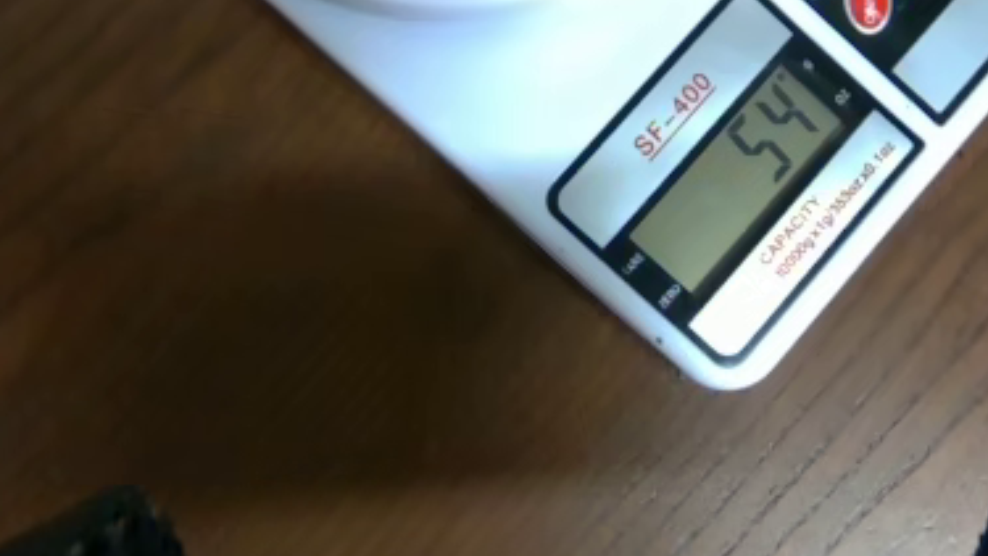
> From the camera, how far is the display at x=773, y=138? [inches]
7.4 in
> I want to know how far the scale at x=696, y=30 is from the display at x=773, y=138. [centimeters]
2.9 cm
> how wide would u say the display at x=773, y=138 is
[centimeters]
1.9 cm
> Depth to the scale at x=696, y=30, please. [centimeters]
18.7 cm
